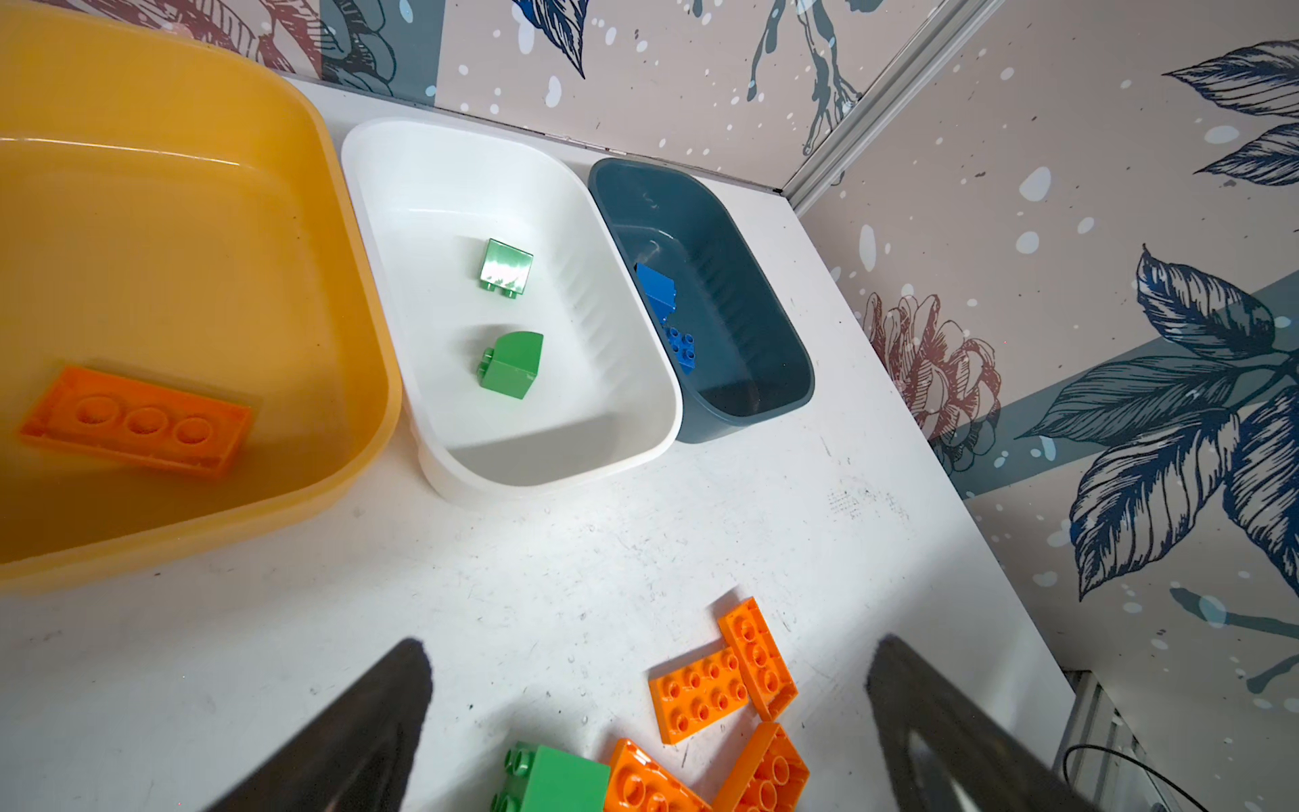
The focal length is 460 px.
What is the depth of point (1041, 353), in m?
0.552
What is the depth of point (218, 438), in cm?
20.9
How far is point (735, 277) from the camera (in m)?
0.455
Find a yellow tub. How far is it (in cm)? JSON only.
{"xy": [187, 272], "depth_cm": 24.2}
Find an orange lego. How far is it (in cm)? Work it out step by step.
Location: (105, 415)
Edges: (127, 461), (145, 383)
Apparent span = sqrt((145 - 127)**2 + (461 - 383)**2) = 80 px
Real span ~ 3.4 cm
Depth = focal length * real span / apparent span = 460 * 3.4 / 80 = 19.6 cm
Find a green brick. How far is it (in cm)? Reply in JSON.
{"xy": [552, 782], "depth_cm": 20.3}
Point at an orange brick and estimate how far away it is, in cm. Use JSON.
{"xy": [701, 691], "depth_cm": 28.0}
